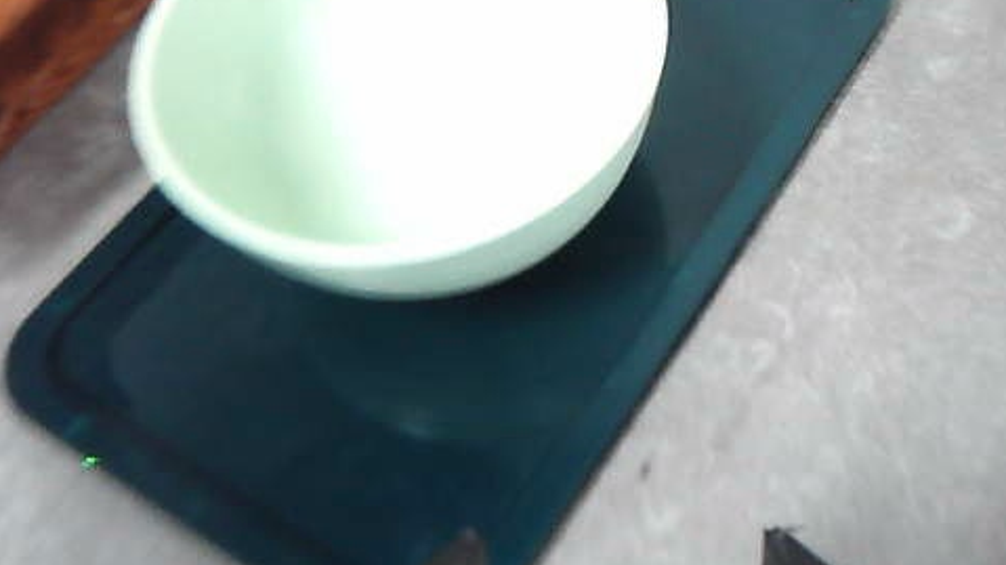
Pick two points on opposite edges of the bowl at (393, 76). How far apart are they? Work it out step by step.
Actual span ≈ 12.7 cm
Edges: (153, 6), (644, 129)
Span in the image = √((644 − 153)² + (129 − 6)²) = 506 px
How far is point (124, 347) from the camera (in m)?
0.270
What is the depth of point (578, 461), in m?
0.245
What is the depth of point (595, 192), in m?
0.229
